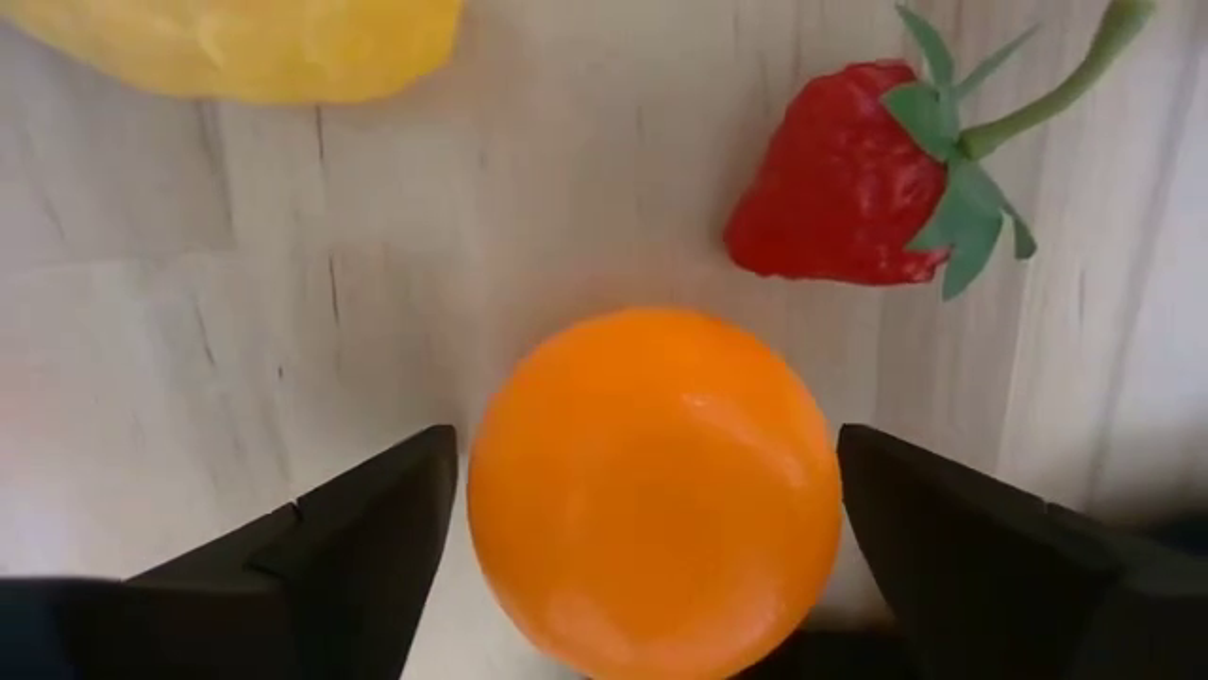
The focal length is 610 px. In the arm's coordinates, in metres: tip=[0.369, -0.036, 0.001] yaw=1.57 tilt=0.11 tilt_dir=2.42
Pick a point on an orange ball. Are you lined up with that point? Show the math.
Orange ball: pixel (650, 495)
Going straight down, the gripper lands at: (659, 447)
Gap right in the image ≈ -0.005 m
Gap up in the image ≈ 0.004 m
Image right, in the arm's axes = (cos(yaw), sin(yaw)) = (cos(1.57), sin(1.57)) = (0.001, 1.000)
Image up, in the arm's axes = (-sin(yaw), cos(yaw)) = (-1.000, 0.001)
Move = gap right × image right + gap up × image up = -0.005 × (0.001, 1.000) + 0.004 × (-1.000, 0.001) = (-0.004, -0.005) m
Goal = tip + move = (0.369, -0.036) + (-0.004, -0.005) = (0.365, -0.041) m
Distance to move = √((-0.004)² + (-0.005)²) = 0.006 m
Lined up (within 0.02 m)? 0.006 < 0.02, so yes
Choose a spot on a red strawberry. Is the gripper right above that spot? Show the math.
Red strawberry: pixel (859, 180)
Going straight down, the gripper lands at: (659, 447)
Gap right in the image ≈ 0.024 m
Gap up in the image ≈ 0.046 m
Image right, in the arm's axes = (cos(yaw), sin(yaw)) = (cos(1.57), sin(1.57)) = (0.001, 1.000)
Image up, in the arm's axes = (-sin(yaw), cos(yaw)) = (-1.000, 0.001)
Move = gap right × image right + gap up × image up = 0.024 × (0.001, 1.000) + 0.046 × (-1.000, 0.001) = (-0.046, 0.024) m
Goal = tip + move = (0.369, -0.036) + (-0.046, 0.024) = (0.323, -0.012) m
Distance to move = √((-0.046)² + 0.024²) = 0.052 m
Lined up (within 0.02 m)? 0.052 ≥ 0.02, so no
